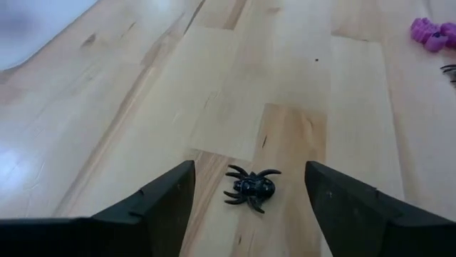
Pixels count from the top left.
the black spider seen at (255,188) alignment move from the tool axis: Right 0 cm, down 2 cm.
